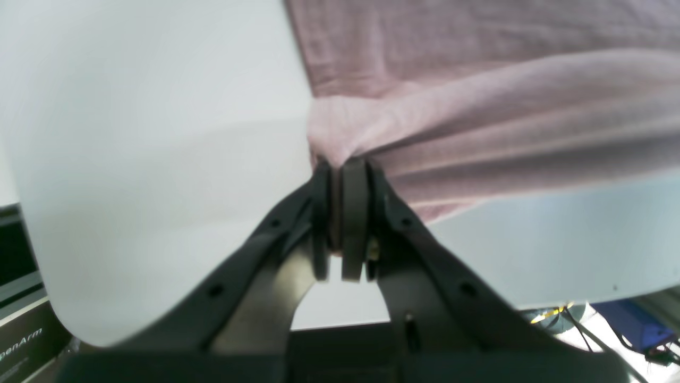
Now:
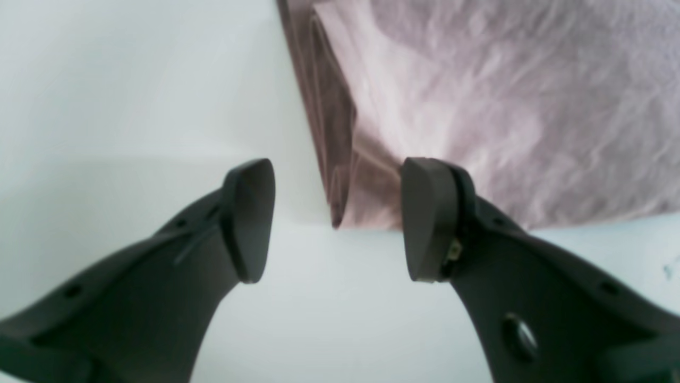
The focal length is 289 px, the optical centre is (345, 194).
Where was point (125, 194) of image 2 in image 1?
[209, 138]
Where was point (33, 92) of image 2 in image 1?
[152, 70]
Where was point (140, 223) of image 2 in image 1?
[218, 159]
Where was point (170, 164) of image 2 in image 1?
[240, 114]
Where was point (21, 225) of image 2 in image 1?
[139, 165]
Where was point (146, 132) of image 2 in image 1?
[224, 92]
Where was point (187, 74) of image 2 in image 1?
[252, 48]
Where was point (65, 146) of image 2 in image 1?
[171, 106]
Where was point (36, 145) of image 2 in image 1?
[152, 107]
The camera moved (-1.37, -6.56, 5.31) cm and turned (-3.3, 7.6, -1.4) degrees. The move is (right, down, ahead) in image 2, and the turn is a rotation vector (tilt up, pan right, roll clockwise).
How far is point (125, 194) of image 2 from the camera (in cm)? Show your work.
In image 1: (209, 138)
Lens distortion: small
Corrected for the turn = (209, 138) rotated by (3.3, -7.6, 1.4) degrees = (158, 111)
Shift in y = 111 − 194 = -83 px
Pixels from centre = 111 − 194 = -83 px
Depth = (focal length × move down − pixels from centre × move ahead) / shift = (289 × (-6.56) − (-83) × 5.31) / (-83) = (-1895.84 − (-440.73)) / (-83) = -1455.11 / (-83) = 17.5 cm
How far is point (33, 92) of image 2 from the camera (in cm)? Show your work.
In image 1: (152, 70)
Lens distortion: too large to triangulate
Depth by eye ≈ 16.4 cm
